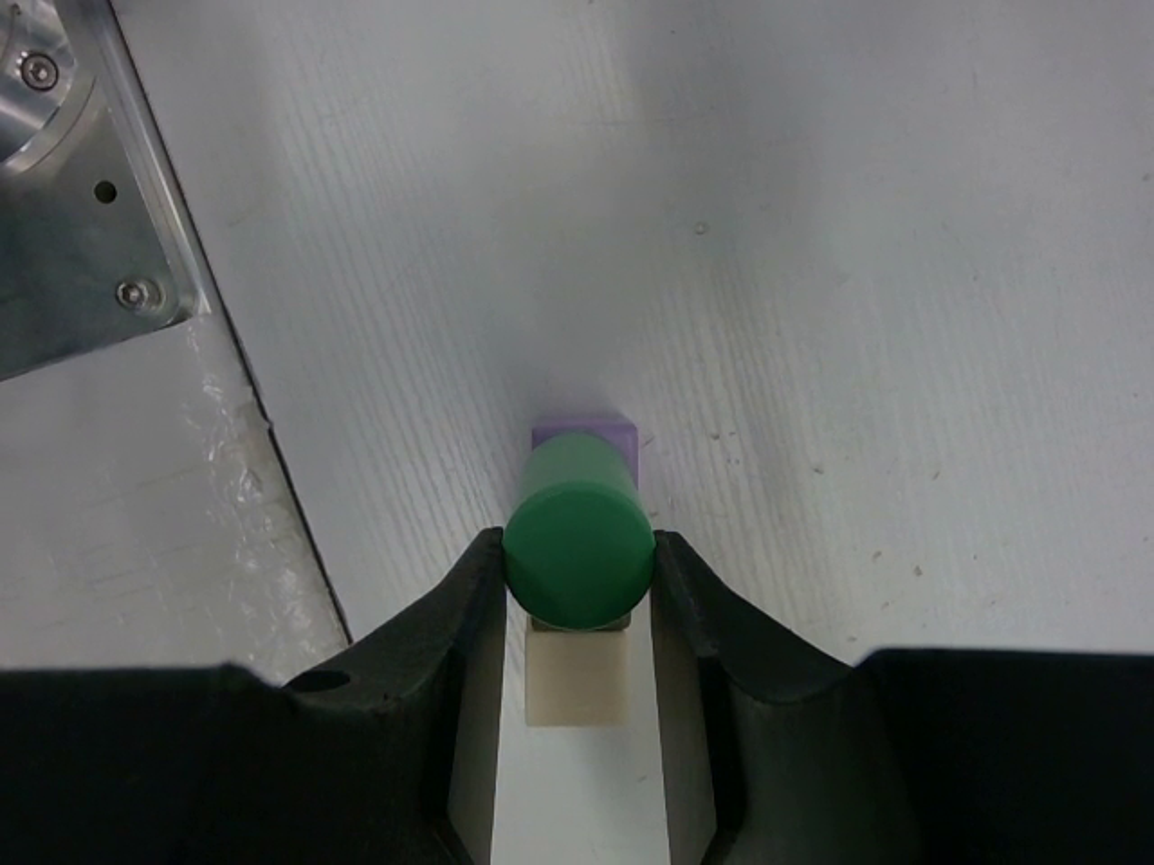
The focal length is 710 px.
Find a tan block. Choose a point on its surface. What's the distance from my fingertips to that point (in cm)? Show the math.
Where the fingertips would meet: pixel (584, 529), depth ≈ 14.9 cm
Tan block: pixel (577, 682), depth ≈ 20.6 cm
Ahead = object depth - fingertip depth = 20.6 - 14.9 = 5.7 cm
Right of the fingertips ≈ -0.3 cm
Down from the fingertips ≈ 5.1 cm
Straight-line distance = √(ahead² + right² + down²) = √(5.7² + (-0.3)² + 5.1²) = 7.7 cm
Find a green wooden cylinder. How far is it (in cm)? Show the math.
Location: (577, 546)
Edges: (503, 529), (651, 529)
Apparent span = 651 - 503 = 148 px
Actual span ≈ 2.8 cm
Distance from the camera = focal length · actual span / apparent span = 710 · 2.8 / 148 = 13.4 cm
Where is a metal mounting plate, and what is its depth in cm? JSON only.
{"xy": [73, 199], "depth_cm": 19.5}
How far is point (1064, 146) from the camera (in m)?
0.222
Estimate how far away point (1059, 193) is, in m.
0.224
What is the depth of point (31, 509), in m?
0.212
